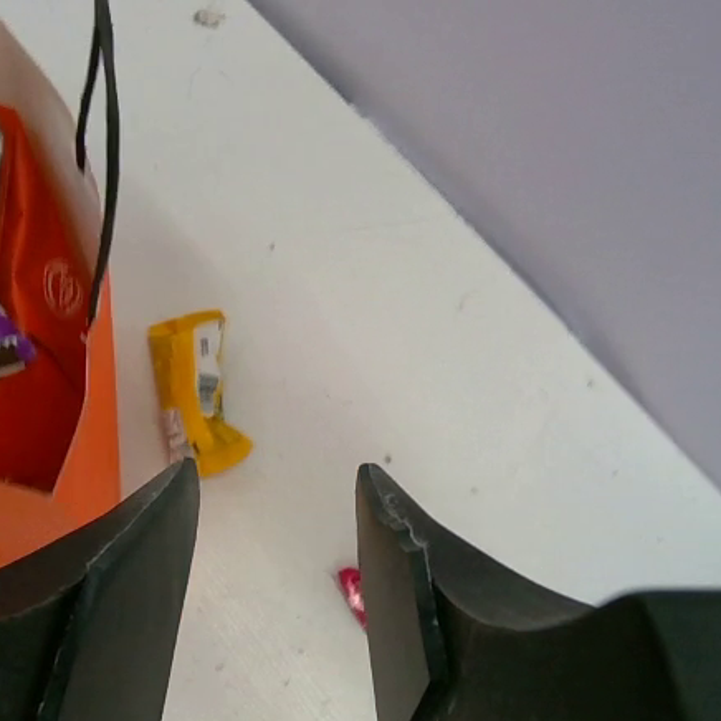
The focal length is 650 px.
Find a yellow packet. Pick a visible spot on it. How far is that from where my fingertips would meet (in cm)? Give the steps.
Where the fingertips would meet: pixel (275, 478), depth ≈ 14.9 cm
Yellow packet: pixel (187, 343), depth ≈ 48.3 cm
Forward = object depth - fingertip depth = 48.3 - 14.9 = 33.4 cm
Right of the fingertips ≈ -8.0 cm
Down from the fingertips ≈ -6.4 cm
Total distance = sqrt(forward^2 + right^2 + down^2) = sqrt(33.4^2 + (-8.0)^2 + (-6.4)^2) = 34.9 cm
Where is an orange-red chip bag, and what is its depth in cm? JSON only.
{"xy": [7, 429], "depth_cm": 25.2}
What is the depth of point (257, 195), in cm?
57.8
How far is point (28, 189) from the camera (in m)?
0.28
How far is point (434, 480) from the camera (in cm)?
51.4
